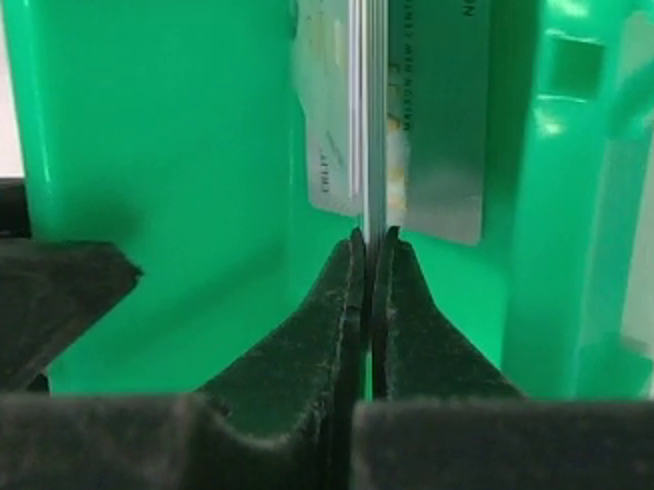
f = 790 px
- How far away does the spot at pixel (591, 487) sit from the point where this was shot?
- Approximately 3.2 centimeters.
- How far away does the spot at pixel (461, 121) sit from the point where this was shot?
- Approximately 18.7 centimeters.
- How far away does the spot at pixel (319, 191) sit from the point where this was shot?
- Approximately 21.1 centimeters.
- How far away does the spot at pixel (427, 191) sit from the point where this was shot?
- Approximately 20.1 centimeters.
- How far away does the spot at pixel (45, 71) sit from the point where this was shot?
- Approximately 15.4 centimeters.
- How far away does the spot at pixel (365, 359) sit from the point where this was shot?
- Approximately 9.4 centimeters.
